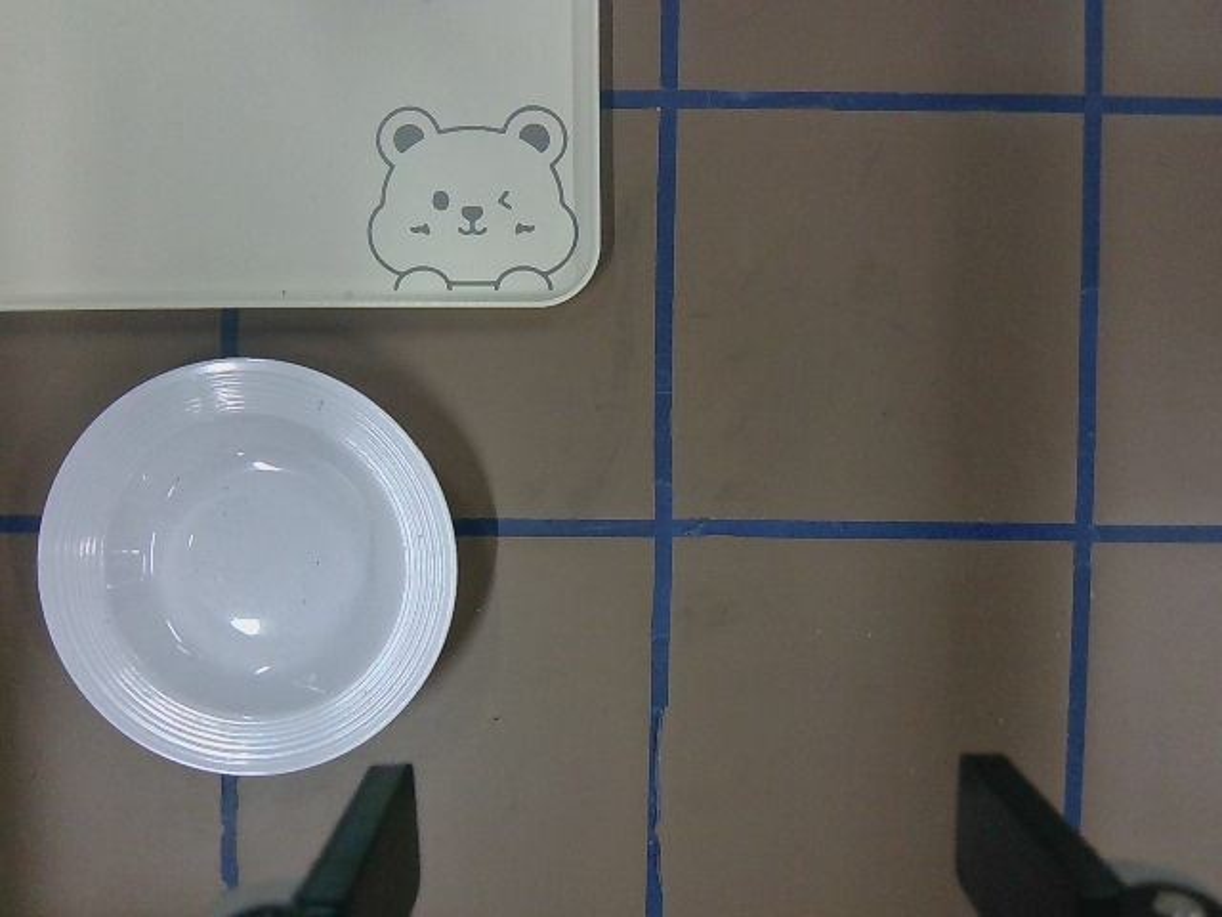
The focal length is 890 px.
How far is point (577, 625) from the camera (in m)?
0.507
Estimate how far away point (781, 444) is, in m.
0.504
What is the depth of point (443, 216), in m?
0.497
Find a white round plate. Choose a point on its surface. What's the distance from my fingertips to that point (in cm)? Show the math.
Where the fingertips would meet: at (680, 778), depth ≈ 16.0 cm
White round plate: at (243, 564), depth ≈ 50.0 cm
Ahead = object depth - fingertip depth = 50.0 - 16.0 = 34.0 cm
Right of the fingertips ≈ -22.1 cm
Down from the fingertips ≈ 0.2 cm
Straight-line distance = √(ahead² + right² + down²) = √(34.0² + (-22.1)² + 0.2²) = 40.6 cm
